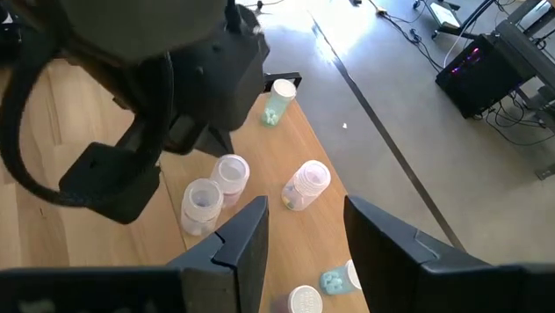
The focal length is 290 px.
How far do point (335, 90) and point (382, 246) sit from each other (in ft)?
6.766

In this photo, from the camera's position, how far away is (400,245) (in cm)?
6.6

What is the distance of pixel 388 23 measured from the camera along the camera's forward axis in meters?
2.803

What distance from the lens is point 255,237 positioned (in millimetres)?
76

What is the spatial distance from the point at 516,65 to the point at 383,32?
111.8 cm

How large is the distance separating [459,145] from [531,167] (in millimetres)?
769

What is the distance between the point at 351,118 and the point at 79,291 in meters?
2.006

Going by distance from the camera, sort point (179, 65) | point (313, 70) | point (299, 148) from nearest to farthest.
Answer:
point (179, 65), point (299, 148), point (313, 70)

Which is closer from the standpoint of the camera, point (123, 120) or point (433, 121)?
point (123, 120)

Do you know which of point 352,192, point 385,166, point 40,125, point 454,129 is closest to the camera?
point 40,125

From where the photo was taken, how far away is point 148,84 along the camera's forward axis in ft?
0.508

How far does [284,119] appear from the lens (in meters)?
0.383

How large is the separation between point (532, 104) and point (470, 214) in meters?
1.280

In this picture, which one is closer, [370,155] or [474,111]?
[370,155]

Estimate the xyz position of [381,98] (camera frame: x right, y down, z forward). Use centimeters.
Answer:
(79.8, -43.9, 215.5)

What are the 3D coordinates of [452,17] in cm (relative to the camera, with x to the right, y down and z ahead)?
(189.7, -150.6, 301.1)

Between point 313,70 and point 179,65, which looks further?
point 313,70

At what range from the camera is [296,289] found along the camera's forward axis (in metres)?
0.214

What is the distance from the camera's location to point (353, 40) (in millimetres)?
2459

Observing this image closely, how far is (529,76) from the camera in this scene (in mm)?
2031

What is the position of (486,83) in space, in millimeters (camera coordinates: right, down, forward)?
(1667, -579, 2215)

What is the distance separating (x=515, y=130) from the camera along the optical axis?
8.211 feet

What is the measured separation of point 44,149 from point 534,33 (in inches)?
127.51
